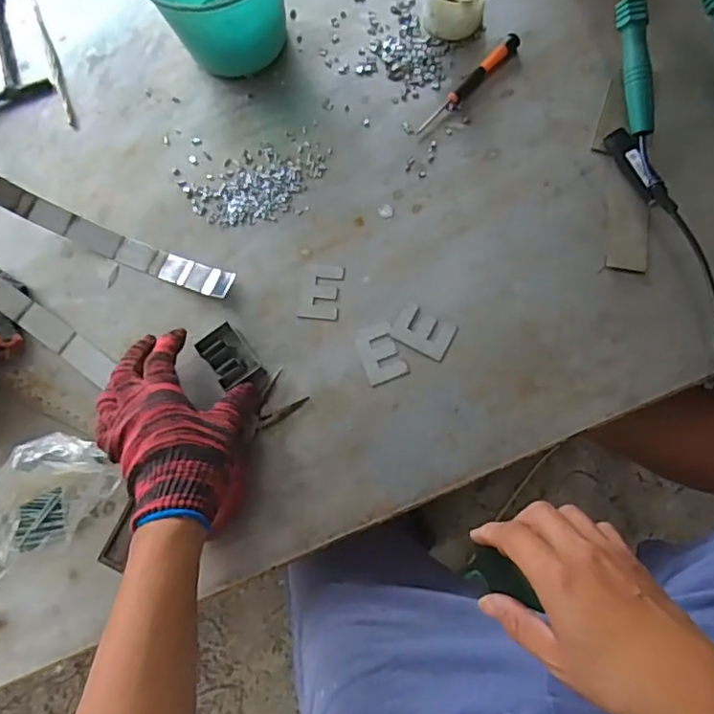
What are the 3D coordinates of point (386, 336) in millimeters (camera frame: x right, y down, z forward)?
(27, -19, 553)

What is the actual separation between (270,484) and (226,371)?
107 mm

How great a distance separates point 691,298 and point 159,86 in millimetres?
570

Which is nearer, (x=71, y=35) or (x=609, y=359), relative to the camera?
(x=609, y=359)

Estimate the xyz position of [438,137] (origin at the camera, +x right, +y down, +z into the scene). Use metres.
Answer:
(0.082, -0.221, 0.594)

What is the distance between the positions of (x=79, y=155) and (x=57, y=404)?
26.0cm

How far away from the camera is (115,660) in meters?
0.381

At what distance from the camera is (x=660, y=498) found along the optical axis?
3.939 feet

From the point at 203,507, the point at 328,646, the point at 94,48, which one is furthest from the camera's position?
the point at 94,48

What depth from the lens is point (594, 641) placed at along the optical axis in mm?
329

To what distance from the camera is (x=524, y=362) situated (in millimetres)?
539

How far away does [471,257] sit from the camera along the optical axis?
22.28 inches

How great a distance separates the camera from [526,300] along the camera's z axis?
0.553 meters

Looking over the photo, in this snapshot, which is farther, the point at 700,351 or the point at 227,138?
the point at 227,138

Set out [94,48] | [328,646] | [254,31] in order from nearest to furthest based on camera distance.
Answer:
[328,646]
[254,31]
[94,48]

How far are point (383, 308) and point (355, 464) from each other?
14.6 cm

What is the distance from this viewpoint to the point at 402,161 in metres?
0.590

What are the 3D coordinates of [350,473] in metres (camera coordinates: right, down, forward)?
(-0.005, 0.102, 0.528)

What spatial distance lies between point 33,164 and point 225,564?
1.464ft

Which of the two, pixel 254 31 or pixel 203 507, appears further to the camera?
pixel 254 31

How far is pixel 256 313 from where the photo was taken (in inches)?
22.33

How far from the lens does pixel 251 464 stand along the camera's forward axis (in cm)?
53.6

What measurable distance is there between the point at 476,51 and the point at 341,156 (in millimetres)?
183
